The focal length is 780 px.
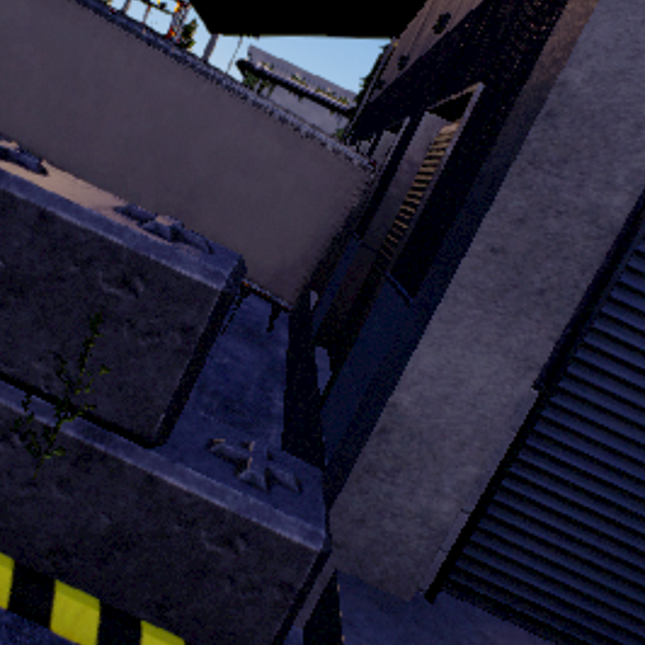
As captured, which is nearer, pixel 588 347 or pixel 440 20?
pixel 588 347

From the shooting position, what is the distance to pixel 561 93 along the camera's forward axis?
14.3 ft

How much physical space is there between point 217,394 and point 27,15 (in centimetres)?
685

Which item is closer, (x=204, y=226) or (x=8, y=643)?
(x=8, y=643)

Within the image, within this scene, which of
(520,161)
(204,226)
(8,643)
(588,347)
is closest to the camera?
(8,643)

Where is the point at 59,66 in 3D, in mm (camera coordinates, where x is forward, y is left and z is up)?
(12082, 4329, 4172)

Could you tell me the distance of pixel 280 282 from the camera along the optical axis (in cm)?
1291

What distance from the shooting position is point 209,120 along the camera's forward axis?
486 inches

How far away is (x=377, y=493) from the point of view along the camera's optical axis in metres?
4.77

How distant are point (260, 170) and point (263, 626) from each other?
372 inches

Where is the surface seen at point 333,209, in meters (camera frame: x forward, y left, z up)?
(12.72, -0.09, 1.85)

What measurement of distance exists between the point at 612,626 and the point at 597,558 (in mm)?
492

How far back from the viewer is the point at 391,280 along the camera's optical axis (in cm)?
717

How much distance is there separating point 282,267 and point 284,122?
2350 mm

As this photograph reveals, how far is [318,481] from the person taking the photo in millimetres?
4648

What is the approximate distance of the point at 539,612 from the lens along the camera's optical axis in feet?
17.6

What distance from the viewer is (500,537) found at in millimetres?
5268

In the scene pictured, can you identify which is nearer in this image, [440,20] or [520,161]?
[520,161]

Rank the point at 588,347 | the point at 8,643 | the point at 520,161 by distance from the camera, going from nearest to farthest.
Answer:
the point at 8,643 < the point at 520,161 < the point at 588,347

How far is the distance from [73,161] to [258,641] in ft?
33.3

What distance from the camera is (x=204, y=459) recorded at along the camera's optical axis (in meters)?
4.13

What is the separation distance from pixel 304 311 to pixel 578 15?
10439 millimetres

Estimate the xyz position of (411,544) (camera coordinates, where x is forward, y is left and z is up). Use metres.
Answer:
(4.85, -0.50, -1.34)
